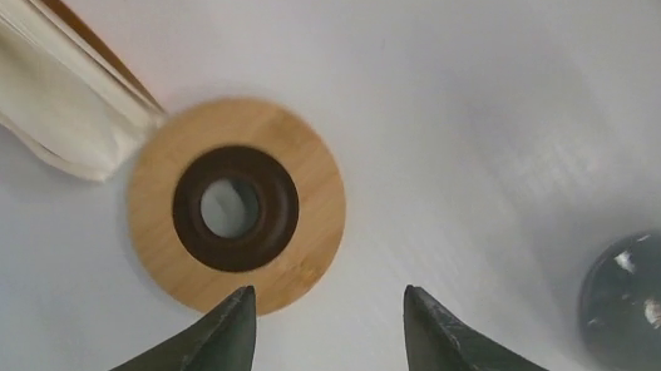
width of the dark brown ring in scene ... 67 mm
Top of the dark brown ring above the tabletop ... 20 mm
